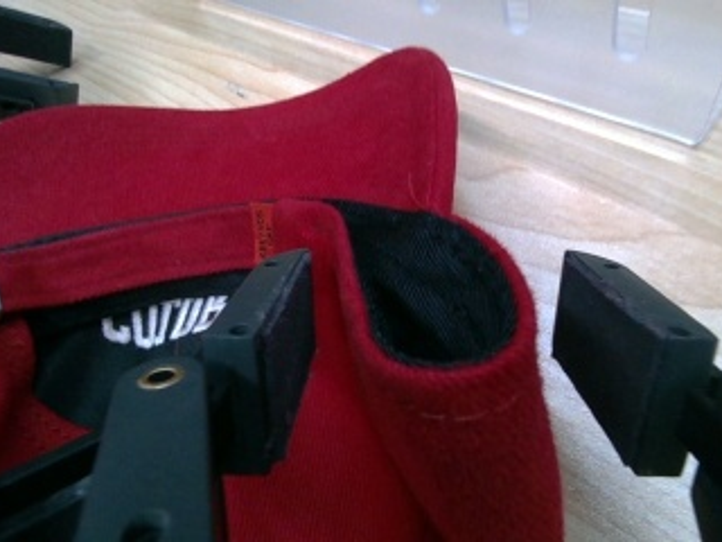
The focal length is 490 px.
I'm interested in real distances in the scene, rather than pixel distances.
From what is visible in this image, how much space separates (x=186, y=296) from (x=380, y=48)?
0.479 feet

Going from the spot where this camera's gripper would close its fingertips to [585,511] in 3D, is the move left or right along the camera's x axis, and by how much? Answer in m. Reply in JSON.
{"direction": "right", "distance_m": 0.034}

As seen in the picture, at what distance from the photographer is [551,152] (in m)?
0.166

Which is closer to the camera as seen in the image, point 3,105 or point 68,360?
point 68,360

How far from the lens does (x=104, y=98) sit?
27.0cm

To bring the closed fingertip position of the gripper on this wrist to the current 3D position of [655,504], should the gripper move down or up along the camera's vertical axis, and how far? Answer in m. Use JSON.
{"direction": "down", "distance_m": 0.046}

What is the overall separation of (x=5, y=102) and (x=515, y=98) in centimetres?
24.4

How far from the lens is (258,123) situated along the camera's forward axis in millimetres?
190

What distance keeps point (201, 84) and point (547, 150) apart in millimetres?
176

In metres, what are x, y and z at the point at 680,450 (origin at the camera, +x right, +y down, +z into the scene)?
(0.047, 0.027, 0.069)

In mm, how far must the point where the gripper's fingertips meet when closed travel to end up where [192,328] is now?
76

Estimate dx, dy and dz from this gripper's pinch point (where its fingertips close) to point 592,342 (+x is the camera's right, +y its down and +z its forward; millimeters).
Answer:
(23, 6, -28)

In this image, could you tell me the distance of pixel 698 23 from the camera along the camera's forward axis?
0.406 feet

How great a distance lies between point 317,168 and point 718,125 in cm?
13.6

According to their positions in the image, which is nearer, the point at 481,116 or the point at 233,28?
the point at 481,116

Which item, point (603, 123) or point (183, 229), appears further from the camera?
point (603, 123)

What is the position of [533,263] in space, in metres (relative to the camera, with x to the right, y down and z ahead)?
(0.053, -0.002, 0.146)

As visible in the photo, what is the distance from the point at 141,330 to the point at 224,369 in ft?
0.319

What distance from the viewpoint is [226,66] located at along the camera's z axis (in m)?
0.257

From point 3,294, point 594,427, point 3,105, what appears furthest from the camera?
point 3,105

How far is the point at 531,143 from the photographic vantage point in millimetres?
171

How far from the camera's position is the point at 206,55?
0.879ft

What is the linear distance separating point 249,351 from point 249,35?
0.250 meters

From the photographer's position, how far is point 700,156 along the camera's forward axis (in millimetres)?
149

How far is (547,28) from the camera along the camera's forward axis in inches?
6.16

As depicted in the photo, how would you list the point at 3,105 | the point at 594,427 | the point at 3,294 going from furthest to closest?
1. the point at 3,105
2. the point at 3,294
3. the point at 594,427

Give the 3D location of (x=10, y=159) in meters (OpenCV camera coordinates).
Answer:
(-0.125, -0.040, 0.184)
